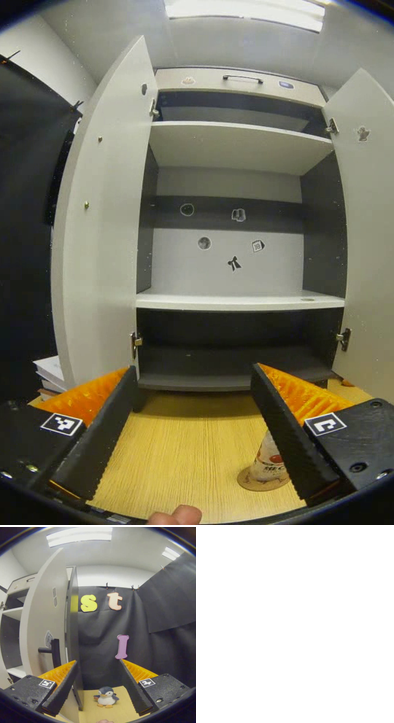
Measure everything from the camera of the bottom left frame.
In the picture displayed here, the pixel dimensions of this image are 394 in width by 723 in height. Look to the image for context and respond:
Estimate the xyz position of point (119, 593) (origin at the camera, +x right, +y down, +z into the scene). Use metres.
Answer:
(0.276, -0.446, 1.023)

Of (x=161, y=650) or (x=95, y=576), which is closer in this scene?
(x=161, y=650)

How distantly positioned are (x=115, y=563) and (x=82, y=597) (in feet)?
3.23

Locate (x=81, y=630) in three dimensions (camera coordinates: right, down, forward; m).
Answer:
(-0.162, 0.067, 0.862)

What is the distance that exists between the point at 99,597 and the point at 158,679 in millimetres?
1037

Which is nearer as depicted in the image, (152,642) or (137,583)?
(152,642)

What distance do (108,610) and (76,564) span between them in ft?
3.65

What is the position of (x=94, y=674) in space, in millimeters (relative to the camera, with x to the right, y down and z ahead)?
(-39, 604, 800)

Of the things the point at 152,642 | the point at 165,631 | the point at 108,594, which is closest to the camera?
the point at 165,631

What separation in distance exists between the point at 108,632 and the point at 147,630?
17.49 inches

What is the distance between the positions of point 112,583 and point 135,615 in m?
0.59

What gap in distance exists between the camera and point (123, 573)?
1.14m

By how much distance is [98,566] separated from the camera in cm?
114.9

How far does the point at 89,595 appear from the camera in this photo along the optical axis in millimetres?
971

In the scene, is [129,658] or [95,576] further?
[95,576]

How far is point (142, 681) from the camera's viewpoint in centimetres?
6.5

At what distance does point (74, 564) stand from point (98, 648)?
1.52 m

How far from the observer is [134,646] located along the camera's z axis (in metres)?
0.86

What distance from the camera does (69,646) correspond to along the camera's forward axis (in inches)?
13.01

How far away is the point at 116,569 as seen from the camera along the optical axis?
3.786ft

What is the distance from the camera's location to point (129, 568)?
3.825ft

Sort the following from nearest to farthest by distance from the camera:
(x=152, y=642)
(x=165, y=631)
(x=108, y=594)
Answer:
(x=165, y=631) → (x=152, y=642) → (x=108, y=594)

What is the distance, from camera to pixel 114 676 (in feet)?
2.64
